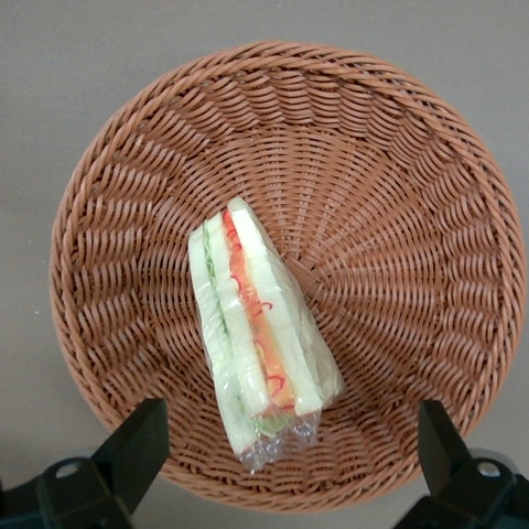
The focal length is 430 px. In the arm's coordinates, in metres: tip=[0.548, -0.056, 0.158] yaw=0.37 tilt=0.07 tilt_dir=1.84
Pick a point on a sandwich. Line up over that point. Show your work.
Sandwich: at (261, 336)
Where the gripper would land: (301, 373)
Error right in the picture ≈ -0.022 m
Error up in the picture ≈ 0.014 m
Picture right, in the arm's axes = (cos(yaw), sin(yaw)) = (cos(0.37), sin(0.37)) = (0.932, 0.362)
Picture up, in the arm's axes = (-sin(yaw), cos(yaw)) = (-0.362, 0.932)
Move = error right × picture right + error up × picture up = -0.022 × (0.932, 0.362) + 0.014 × (-0.362, 0.932) = (-0.026, 0.005) m
Goal = tip + move = (0.548, -0.056) + (-0.026, 0.005) = (0.522, -0.051) m
Distance to move = √((-0.026)² + 0.005²) = 0.026 m
Lined up before the move (within 0.02 m)? 0.026 ≥ 0.02, so no
